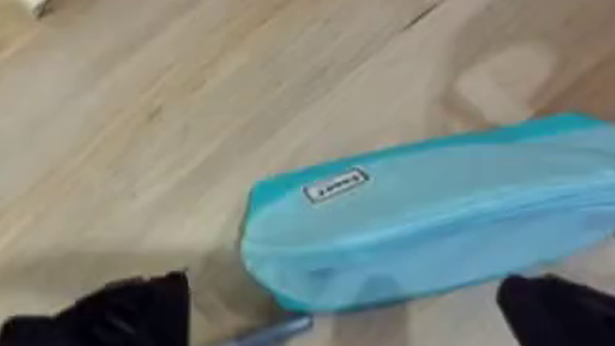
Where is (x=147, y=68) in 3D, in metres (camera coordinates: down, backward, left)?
(-0.063, -0.409, 0.096)

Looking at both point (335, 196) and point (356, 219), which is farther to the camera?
point (335, 196)

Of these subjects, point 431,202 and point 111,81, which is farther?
point 111,81

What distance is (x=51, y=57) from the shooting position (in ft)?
1.31

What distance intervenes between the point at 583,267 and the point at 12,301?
0.34 m

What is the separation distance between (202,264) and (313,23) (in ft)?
0.54

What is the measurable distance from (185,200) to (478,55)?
0.20 m

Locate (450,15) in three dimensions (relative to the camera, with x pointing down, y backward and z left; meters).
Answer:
(-0.096, -0.456, -0.086)

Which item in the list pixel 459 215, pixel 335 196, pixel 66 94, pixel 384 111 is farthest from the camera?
pixel 384 111

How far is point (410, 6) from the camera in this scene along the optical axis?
1.483ft

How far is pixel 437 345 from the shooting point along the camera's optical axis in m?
0.41

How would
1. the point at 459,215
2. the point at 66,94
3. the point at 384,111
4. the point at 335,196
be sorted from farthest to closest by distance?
the point at 384,111
the point at 66,94
the point at 335,196
the point at 459,215

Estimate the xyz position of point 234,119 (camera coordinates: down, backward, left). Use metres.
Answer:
(-0.032, -0.413, 0.044)

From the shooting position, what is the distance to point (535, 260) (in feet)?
1.29

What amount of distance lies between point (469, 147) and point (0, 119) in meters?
0.26

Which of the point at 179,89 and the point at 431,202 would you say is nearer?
the point at 431,202

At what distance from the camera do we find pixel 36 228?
0.37 meters

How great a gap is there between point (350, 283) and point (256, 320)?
6.5cm

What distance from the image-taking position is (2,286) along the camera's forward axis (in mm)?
362

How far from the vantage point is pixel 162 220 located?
1.280 feet

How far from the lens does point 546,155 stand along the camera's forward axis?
1.217 ft

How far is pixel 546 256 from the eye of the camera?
392 mm

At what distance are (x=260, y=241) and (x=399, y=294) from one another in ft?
0.29
